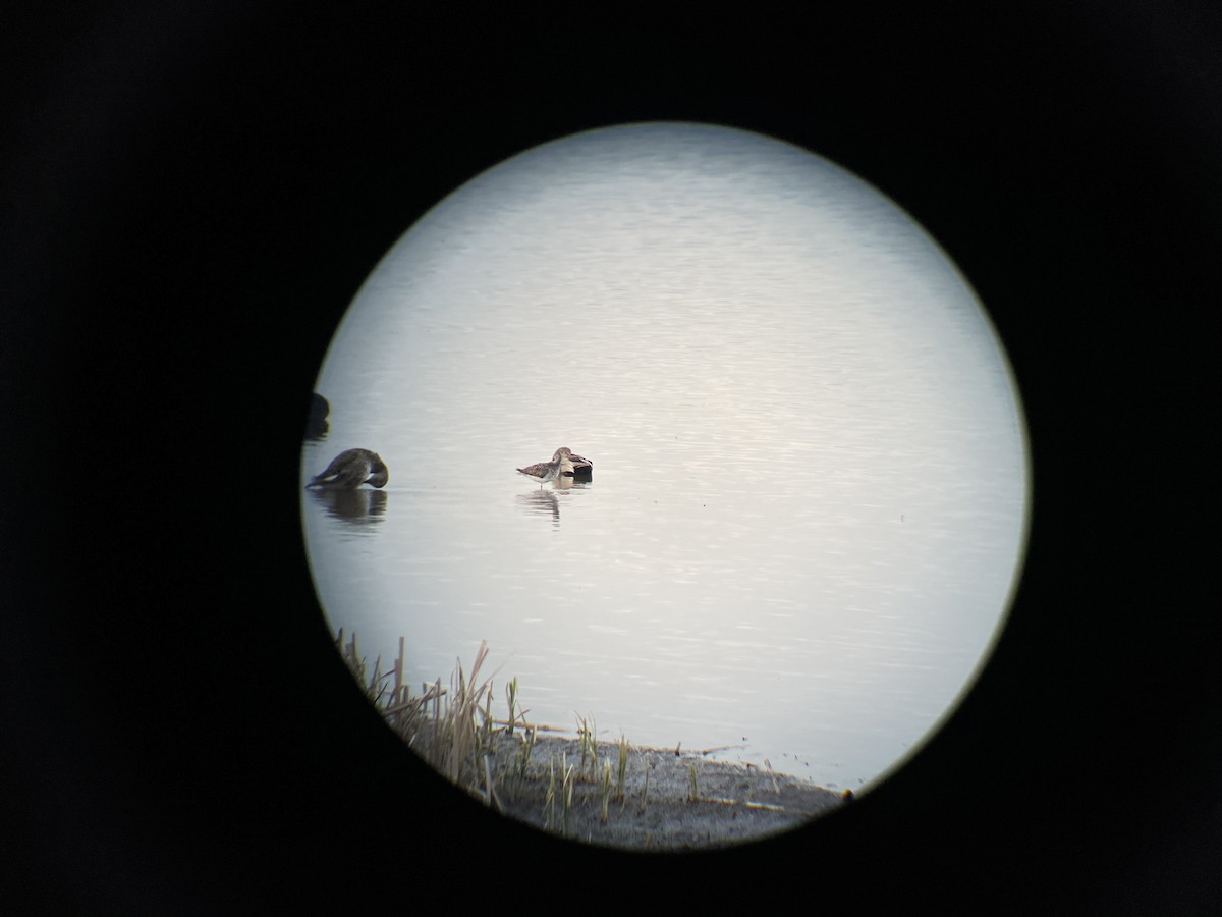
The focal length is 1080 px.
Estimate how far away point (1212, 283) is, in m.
3.487
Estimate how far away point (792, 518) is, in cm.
481.1
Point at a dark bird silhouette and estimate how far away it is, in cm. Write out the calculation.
Pixel: (352, 471)
Opposite edges: (306, 485), (385, 465)
Size in pixels = √((385 - 306)² + (485 - 465)²) = 81 px
True size ≈ 38.0 cm
Distance from the camera = focal length × true size / size in pixels = 1080 × 38.0 / 81 = 506.7 cm
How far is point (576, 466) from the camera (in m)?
4.868
